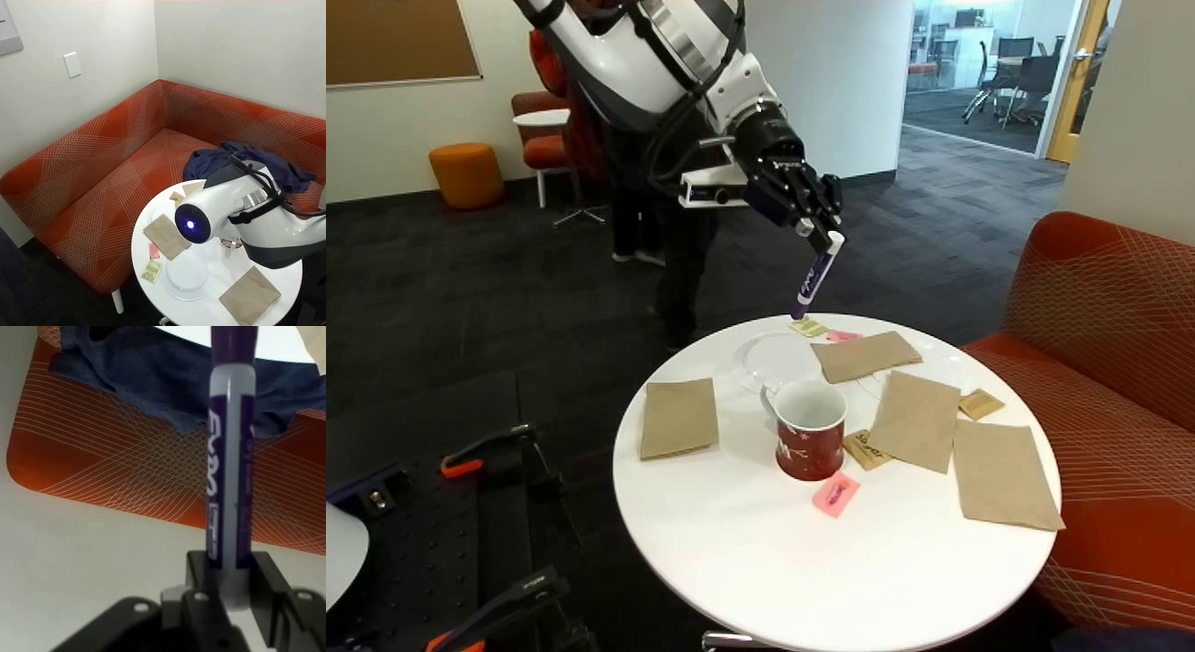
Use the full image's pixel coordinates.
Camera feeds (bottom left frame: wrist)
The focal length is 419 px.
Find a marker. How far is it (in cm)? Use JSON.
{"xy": [231, 474], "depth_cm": 16.2}
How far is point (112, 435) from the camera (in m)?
1.06
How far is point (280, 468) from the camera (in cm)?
110.9
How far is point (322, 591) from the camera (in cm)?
128.1
